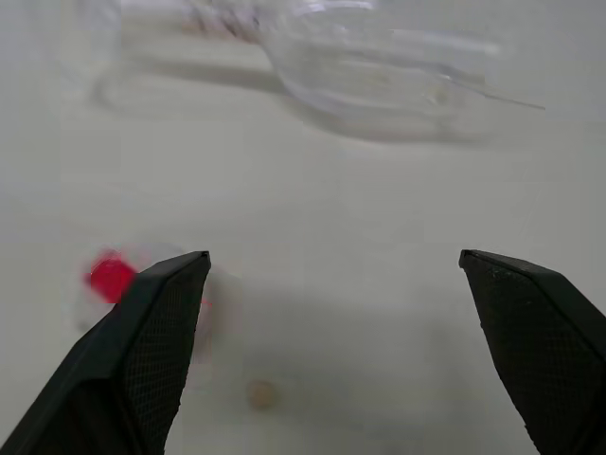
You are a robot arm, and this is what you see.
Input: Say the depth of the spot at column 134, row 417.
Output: 60 mm.
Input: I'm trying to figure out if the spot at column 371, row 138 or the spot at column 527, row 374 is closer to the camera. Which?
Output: The spot at column 527, row 374.
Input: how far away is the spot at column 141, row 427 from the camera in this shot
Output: 62 mm.
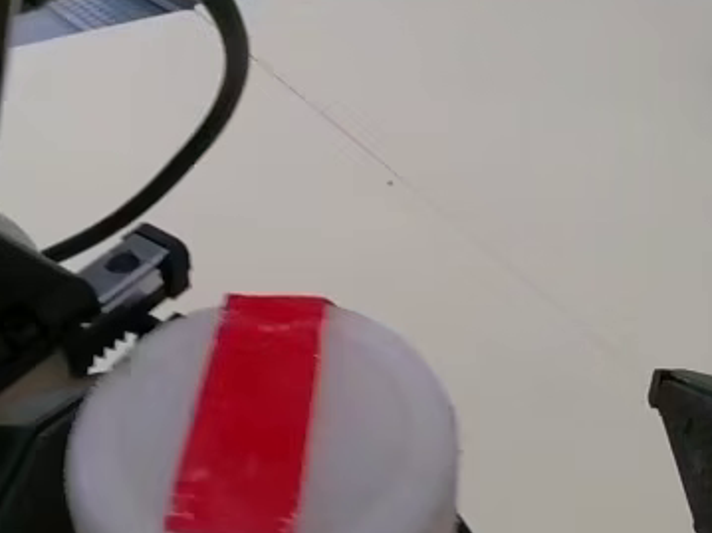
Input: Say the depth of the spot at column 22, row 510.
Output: 66 mm.
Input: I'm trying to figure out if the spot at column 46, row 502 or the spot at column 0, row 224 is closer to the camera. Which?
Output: The spot at column 46, row 502.
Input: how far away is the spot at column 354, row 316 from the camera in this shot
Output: 93 mm.
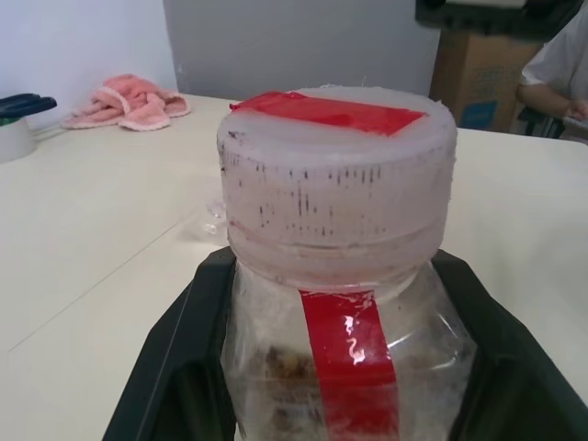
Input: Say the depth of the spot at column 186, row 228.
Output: 363 mm.
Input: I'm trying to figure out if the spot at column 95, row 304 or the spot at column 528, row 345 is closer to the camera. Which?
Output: The spot at column 528, row 345.
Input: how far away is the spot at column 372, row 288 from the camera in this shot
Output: 62 mm.
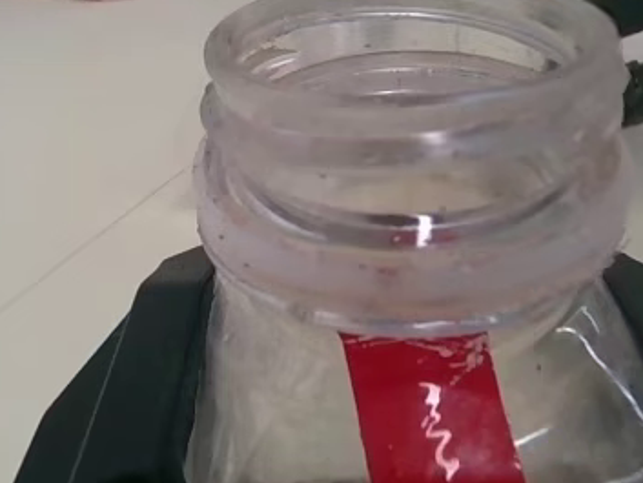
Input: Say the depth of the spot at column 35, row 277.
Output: 319 mm.
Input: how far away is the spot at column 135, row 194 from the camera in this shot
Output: 371 mm.
